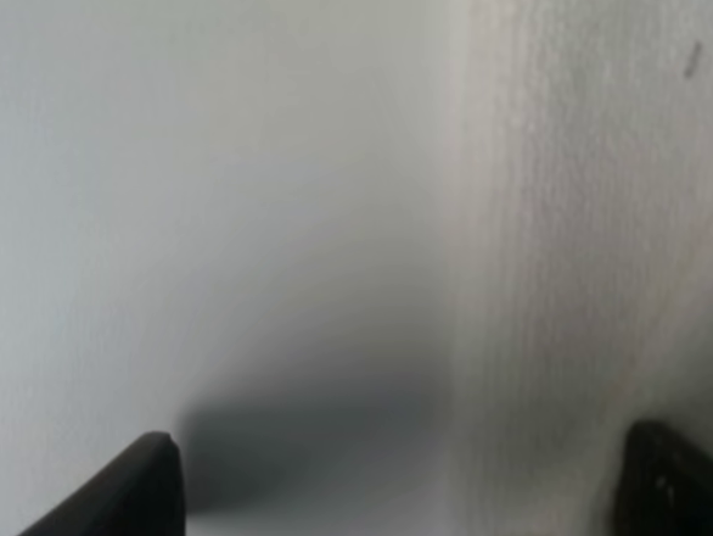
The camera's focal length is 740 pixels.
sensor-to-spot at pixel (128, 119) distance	10.6 centimeters
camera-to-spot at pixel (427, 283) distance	11.3 centimeters
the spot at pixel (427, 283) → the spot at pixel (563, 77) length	3.6 centimeters
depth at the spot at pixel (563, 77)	10.8 centimeters
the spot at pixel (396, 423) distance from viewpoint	11.8 centimeters
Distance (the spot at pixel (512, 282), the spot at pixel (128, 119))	6.1 centimeters
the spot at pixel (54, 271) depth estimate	11.0 centimeters
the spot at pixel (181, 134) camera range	10.7 centimeters
